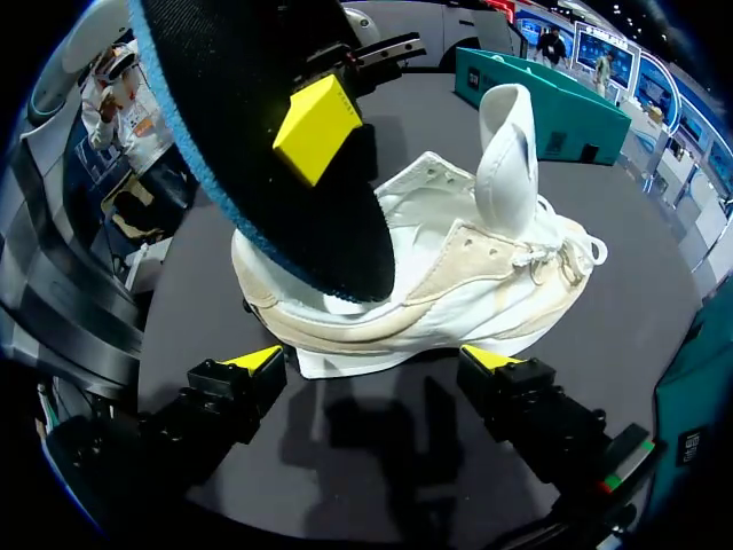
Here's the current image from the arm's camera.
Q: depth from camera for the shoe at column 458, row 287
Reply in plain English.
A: The distance from the camera to the shoe at column 458, row 287 comes out to 10.5 cm.
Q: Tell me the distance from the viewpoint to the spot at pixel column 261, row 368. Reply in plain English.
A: Seen from the camera, the spot at pixel column 261, row 368 lies at a depth of 8.6 cm.
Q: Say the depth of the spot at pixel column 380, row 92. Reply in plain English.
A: The spot at pixel column 380, row 92 appears at a camera distance of 53.5 cm.
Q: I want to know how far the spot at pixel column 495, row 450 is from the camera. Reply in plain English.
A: The spot at pixel column 495, row 450 has a depth from the camera of 12.5 cm.
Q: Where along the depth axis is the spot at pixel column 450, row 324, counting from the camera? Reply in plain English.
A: Along the camera's viewing axis, the spot at pixel column 450, row 324 is 11.9 cm out.
